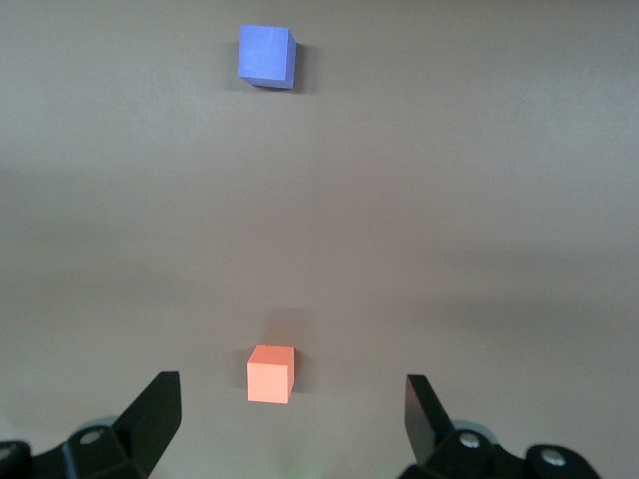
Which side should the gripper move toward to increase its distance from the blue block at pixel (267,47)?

Right

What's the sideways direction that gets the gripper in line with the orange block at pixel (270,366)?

Left

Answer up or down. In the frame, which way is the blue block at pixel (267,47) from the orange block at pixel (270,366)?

Up

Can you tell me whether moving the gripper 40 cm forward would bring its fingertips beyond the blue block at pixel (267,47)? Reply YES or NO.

YES

